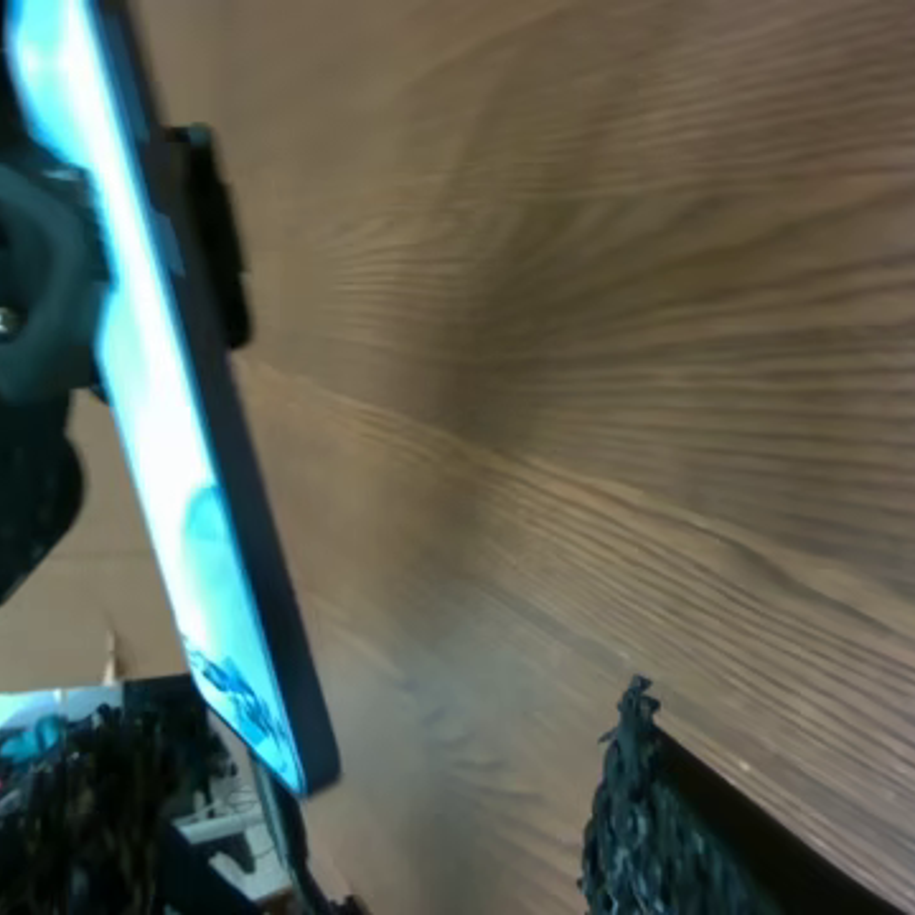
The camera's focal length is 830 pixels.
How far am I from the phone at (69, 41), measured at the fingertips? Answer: Approximately 11.4 cm.
